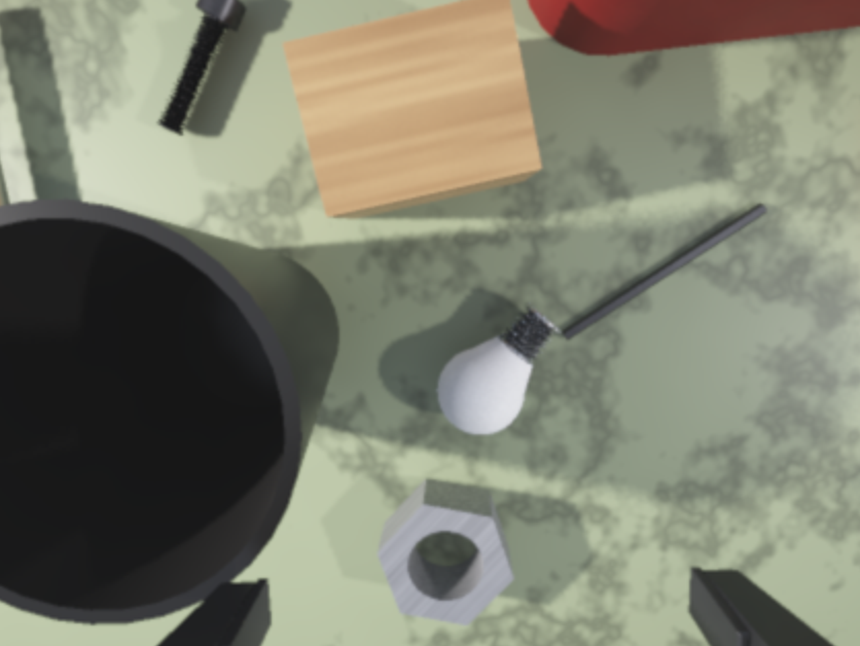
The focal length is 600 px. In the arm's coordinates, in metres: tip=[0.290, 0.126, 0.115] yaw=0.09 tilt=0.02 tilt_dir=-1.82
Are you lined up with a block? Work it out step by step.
Block: pixel (414, 108)
Spot straight below the gripper: (470, 432)
Gap right in the image ≈ -0.013 m
Gap up in the image ≈ 0.093 m
Image right, in the arm's axes = (cos(yaw), sin(yaw)) = (cos(0.09), sin(0.09)) = (0.996, 0.090)
Image up, in the arm's axes = (-sin(yaw), cos(yaw)) = (-0.090, 0.996)
Move = gap right · image right + gap up · image up = -0.013 · (0.996, 0.090) + 0.093 · (-0.090, 0.996) = (-0.021, 0.091) m
Goal = tip + move = (0.290, 0.126) + (-0.021, 0.091) = (0.269, 0.217) m
Length of the move = √((-0.021)² + 0.091²) = 0.093 m
Lined up (within 0.02 m)? 0.093 ≥ 0.02, so no
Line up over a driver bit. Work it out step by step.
Driver bit: pixel (665, 270)
Spot straight below the gripper: (470, 432)
Gap right in the image ≈ 0.064 m
Gap up in the image ≈ 0.048 m
Image right, in the arm's axes = (cos(yaw), sin(yaw)) = (cos(0.09), sin(0.09)) = (0.996, 0.090)
Image up, in the arm's axes = (-sin(yaw), cos(yaw)) = (-0.090, 0.996)
Move = gap right · image right + gap up · image up = 0.064 · (0.996, 0.090) + 0.048 · (-0.090, 0.996) = (0.059, 0.054) m
Goal = tip + move = (0.290, 0.126) + (0.059, 0.054) = (0.349, 0.180) m
Length of the move = √(0.059² + 0.054²) = 0.080 m
Already lined up (within 0.02 m)? 0.080 ≥ 0.02, so no
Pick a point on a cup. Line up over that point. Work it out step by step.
Cup: pixel (97, 406)
Spot straight below the gripper: (470, 432)
Gap right in the image ≈ -0.098 m
Gap up in the image ≈ 0.021 m
Image right, in the arm's axes = (cos(yaw), sin(yaw)) = (cos(0.09), sin(0.09)) = (0.996, 0.090)
Image up, in the arm's axes = (-sin(yaw), cos(yaw)) = (-0.090, 0.996)
Move = gap right · image right + gap up · image up = -0.098 · (0.996, 0.090) + 0.021 · (-0.090, 0.996) = (-0.099, 0.012) m
Goal = tip + move = (0.290, 0.126) + (-0.099, 0.012) = (0.191, 0.138) m
Length of the move = √((-0.099)² + 0.012²) = 0.100 m
Already lined up (within 0.02 m)? 0.100 ≥ 0.02, so no
